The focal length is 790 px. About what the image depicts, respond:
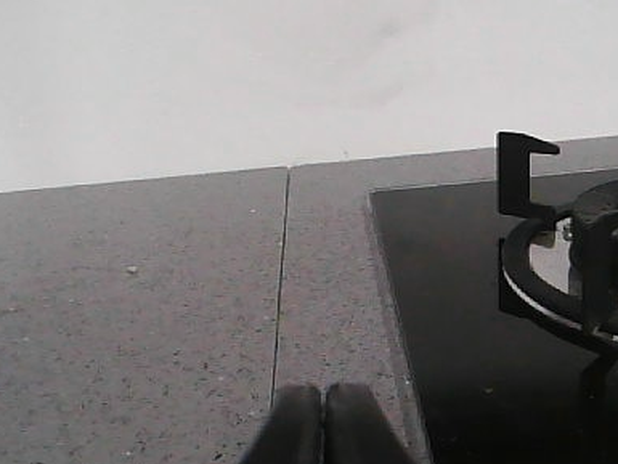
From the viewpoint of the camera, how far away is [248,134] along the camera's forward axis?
0.653 meters

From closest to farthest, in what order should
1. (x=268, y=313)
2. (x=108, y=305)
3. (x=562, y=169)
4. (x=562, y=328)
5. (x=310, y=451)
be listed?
(x=310, y=451) < (x=562, y=328) < (x=268, y=313) < (x=108, y=305) < (x=562, y=169)

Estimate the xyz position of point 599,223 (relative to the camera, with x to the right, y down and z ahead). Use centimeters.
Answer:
(11.8, -0.3, 32.0)

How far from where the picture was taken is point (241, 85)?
2.092 ft

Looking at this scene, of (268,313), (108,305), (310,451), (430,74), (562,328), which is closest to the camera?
(310,451)

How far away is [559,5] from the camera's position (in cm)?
61.4

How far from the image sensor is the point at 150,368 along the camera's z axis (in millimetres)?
376

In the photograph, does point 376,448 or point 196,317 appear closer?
point 376,448

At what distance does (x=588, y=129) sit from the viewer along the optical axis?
2.138 feet

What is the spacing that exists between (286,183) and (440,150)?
137mm

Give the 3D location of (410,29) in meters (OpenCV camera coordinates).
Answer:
(0.079, -0.158, 0.621)

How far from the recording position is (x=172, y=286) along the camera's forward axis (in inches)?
18.18

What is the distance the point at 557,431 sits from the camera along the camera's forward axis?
0.292 m

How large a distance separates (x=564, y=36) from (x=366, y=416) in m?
0.582

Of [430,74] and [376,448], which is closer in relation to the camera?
[376,448]

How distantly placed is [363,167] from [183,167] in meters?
0.150

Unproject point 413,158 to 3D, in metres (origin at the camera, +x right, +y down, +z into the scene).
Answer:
(0.086, -0.061, 0.649)

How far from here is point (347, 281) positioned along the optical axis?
44.5 centimetres

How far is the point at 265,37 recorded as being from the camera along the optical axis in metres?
0.623

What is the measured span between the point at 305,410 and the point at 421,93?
0.559 metres

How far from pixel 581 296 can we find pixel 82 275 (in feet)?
0.975

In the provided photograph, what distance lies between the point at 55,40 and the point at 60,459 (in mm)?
403

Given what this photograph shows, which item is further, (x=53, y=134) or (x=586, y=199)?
(x=53, y=134)
